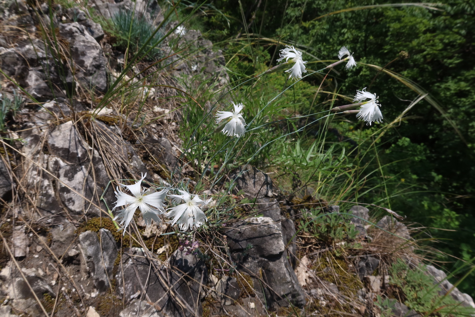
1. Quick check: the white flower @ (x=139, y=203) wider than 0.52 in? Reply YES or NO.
YES.
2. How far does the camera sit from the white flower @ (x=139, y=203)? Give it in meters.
0.139 m.
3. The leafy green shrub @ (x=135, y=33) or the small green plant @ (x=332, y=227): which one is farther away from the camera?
The leafy green shrub.
